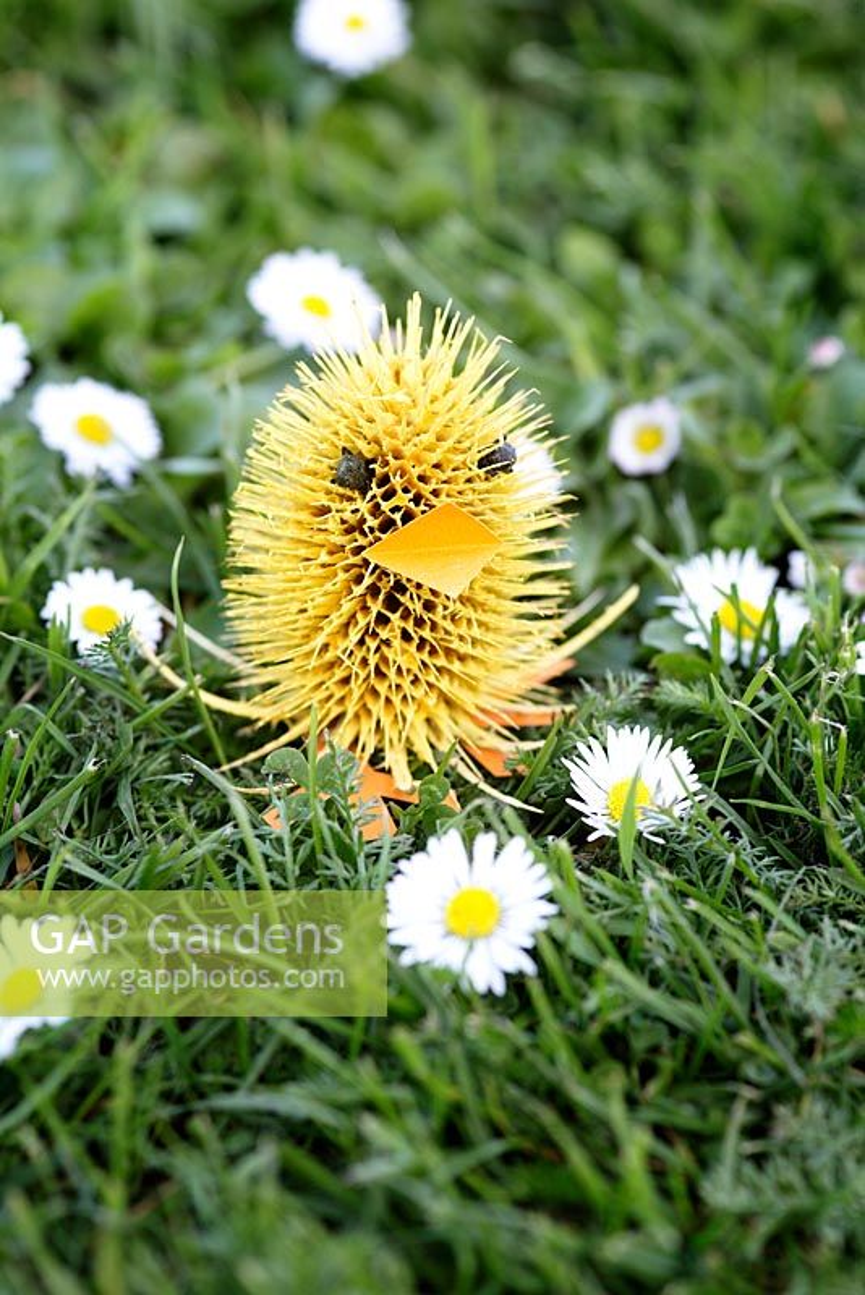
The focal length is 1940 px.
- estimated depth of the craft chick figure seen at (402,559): 24.3 cm
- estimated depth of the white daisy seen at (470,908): 23.4 cm
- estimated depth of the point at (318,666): 25.8 cm
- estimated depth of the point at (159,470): 30.8 cm
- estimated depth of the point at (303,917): 24.2 cm
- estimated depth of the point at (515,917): 23.4 cm
